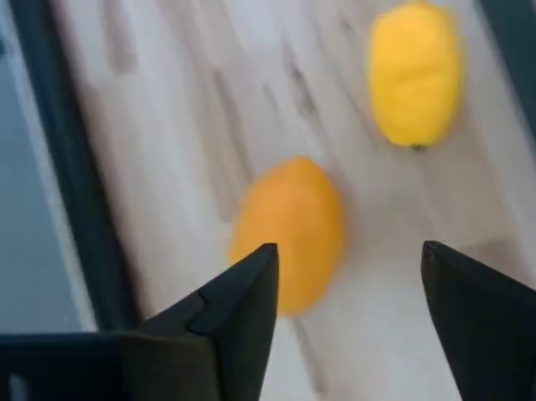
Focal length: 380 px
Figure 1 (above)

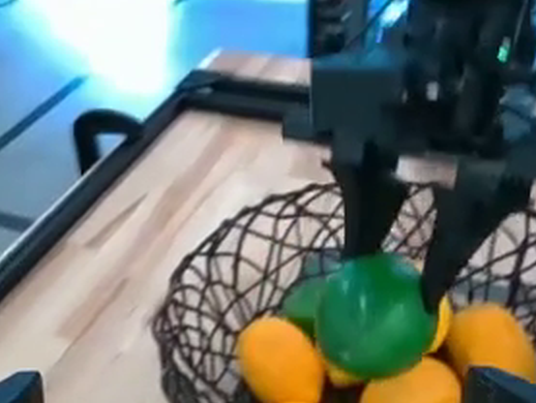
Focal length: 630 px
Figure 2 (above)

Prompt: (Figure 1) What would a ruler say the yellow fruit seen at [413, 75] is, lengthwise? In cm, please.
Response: 6.5

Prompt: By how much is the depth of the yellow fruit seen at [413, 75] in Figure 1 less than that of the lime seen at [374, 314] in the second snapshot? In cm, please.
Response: 18.0

